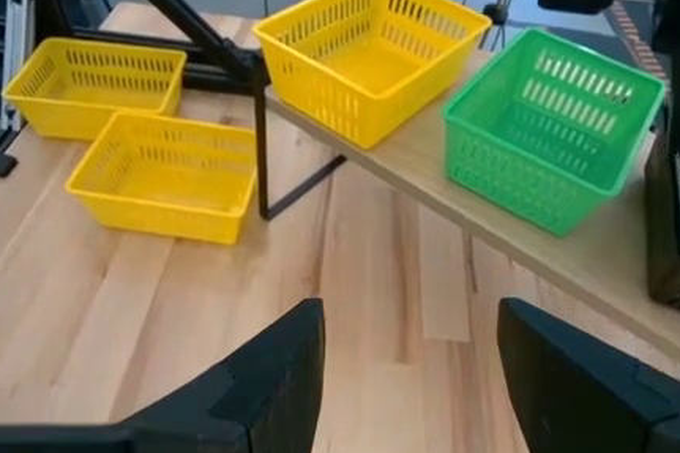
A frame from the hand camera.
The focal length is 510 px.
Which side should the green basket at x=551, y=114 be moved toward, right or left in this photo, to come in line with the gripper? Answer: Left
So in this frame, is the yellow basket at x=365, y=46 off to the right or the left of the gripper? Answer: Left
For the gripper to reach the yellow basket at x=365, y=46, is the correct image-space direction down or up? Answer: Up
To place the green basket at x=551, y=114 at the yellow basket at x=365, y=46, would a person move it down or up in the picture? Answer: Up
